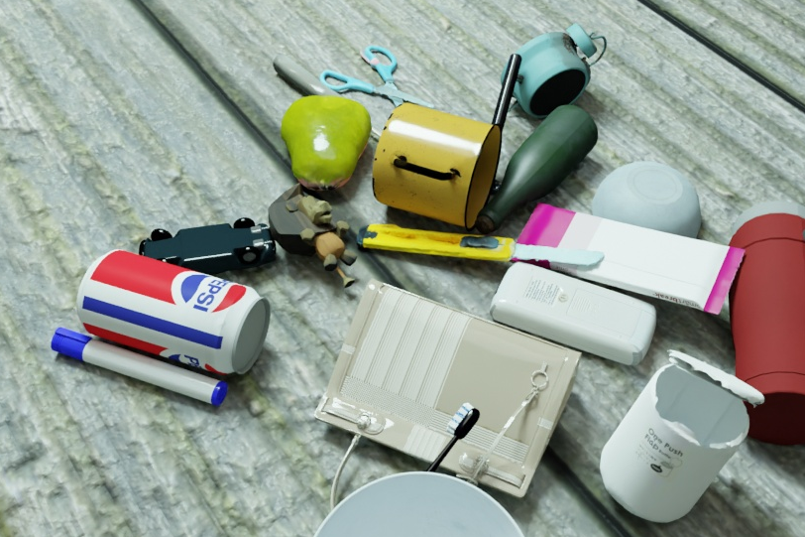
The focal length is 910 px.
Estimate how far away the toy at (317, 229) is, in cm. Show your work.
Edges: (270, 204), (356, 257)
Actual size ≈ 8.8 cm
Apparent size = √((356 − 270)² + (257 − 204)²) = 101 px
Depth = focal length × actual size ÷ apparent size = 910 × 8.8 ÷ 101 = 79.3 cm
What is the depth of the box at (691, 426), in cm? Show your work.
Edges: (722, 369), (626, 510)
Actual size ≈ 12.0 cm
Apparent size = √((722 − 626)² + (510 − 369)²) = 171 px
Depth = focal length × actual size ÷ apparent size = 910 × 12.0 ÷ 171 = 63.9 cm
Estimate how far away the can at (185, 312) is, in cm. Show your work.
Edges: (79, 284), (264, 340)
Actual size ≈ 15.1 cm
Apparent size = √((264 − 79)² + (340 − 284)²) = 193 px
Depth = focal length × actual size ÷ apparent size = 910 × 15.1 ÷ 193 = 71.2 cm
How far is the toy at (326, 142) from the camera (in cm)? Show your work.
Edges: (326, 95), (326, 189)
Actual size ≈ 9.1 cm
Apparent size = 189 − 95 = 94 px
Depth = focal length × actual size ÷ apparent size = 910 × 9.1 ÷ 94 = 88.1 cm
